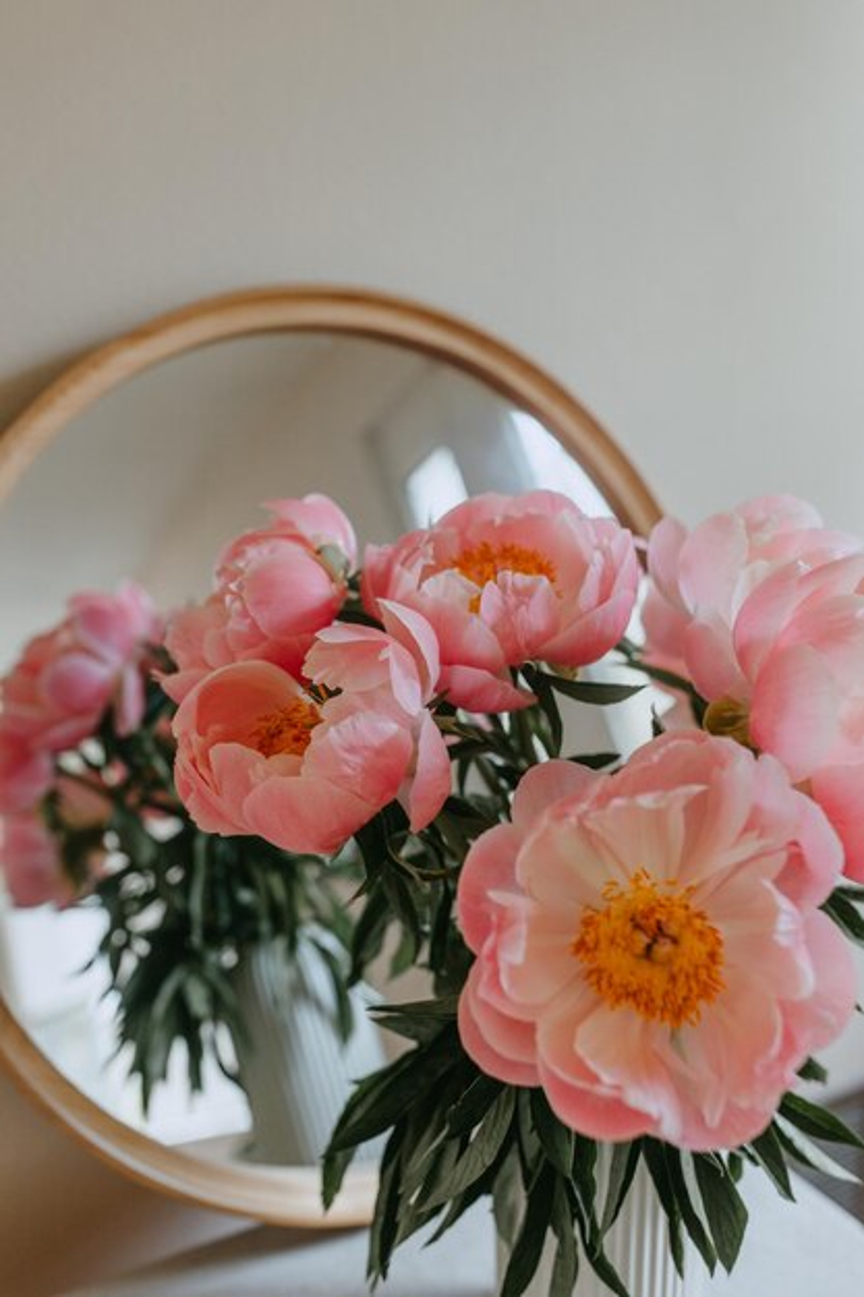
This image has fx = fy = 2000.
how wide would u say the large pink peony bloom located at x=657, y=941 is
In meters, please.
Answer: 0.146
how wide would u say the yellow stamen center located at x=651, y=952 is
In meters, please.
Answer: 0.053
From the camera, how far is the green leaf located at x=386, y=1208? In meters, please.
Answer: 0.819
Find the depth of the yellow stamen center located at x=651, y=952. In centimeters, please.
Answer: 71.4
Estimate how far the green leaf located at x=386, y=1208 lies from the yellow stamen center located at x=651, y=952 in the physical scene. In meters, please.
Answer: 0.187
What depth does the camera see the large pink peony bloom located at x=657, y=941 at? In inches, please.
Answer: 28.1
